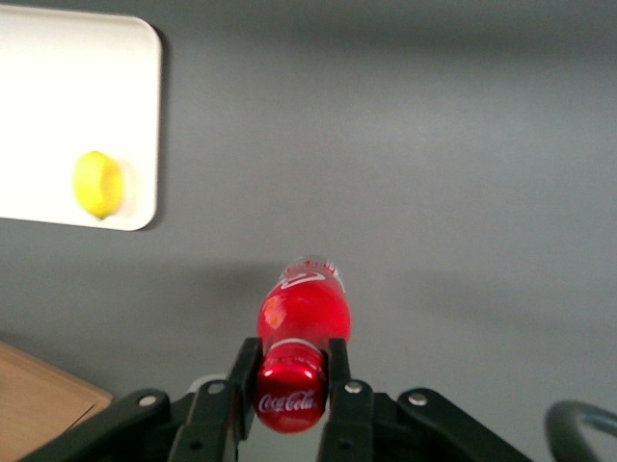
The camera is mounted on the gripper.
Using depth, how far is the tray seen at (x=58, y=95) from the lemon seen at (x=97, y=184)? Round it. Approximately 14 cm.
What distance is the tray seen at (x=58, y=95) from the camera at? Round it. Approximately 48 cm.
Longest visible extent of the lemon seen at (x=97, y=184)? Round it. Approximately 8 cm.
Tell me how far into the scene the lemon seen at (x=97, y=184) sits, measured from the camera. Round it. Approximately 45 cm.
